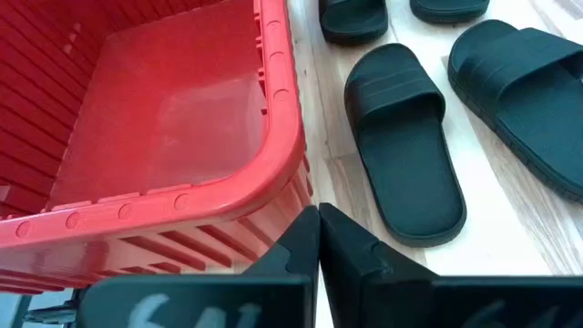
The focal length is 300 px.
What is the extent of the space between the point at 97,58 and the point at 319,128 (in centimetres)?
51.3

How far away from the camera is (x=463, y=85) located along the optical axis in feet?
1.109

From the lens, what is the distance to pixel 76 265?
0.227 m

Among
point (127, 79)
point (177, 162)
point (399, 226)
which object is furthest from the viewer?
point (127, 79)

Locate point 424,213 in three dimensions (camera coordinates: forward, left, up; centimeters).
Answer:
(28.0, -12.4, -4.5)

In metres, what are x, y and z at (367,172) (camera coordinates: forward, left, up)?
(0.316, -0.079, -0.006)

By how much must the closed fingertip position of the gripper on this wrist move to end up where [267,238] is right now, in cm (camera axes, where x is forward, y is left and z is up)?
(9.5, 2.8, -3.0)

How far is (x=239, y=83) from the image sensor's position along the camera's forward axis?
18.24 inches

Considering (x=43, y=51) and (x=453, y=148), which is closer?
(x=453, y=148)

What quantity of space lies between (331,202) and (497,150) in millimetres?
188

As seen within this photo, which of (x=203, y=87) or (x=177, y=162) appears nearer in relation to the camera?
(x=177, y=162)

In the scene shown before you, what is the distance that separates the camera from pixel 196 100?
470mm

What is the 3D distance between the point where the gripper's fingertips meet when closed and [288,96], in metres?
0.076

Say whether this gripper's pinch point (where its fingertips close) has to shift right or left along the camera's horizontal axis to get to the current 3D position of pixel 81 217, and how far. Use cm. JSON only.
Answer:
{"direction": "left", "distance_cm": 12.3}

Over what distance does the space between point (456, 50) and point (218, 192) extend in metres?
0.353

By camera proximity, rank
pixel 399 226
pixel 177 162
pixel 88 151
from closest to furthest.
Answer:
pixel 399 226 → pixel 177 162 → pixel 88 151

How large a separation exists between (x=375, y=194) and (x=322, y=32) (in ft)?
0.978

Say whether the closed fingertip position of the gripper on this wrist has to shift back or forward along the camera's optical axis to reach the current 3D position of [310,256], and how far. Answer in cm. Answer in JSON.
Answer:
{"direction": "back", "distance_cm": 4.3}

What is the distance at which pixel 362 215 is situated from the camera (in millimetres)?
318

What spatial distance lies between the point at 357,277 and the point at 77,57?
0.677 metres

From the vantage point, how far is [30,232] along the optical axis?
158 millimetres

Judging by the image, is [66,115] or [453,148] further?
[66,115]

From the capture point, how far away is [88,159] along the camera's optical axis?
465 mm

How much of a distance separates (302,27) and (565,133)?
38.0cm

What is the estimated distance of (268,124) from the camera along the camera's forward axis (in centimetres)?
15.4

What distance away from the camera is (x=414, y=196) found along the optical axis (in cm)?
28.9

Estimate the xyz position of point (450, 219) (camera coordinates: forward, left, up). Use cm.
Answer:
(27.2, -14.6, -4.9)
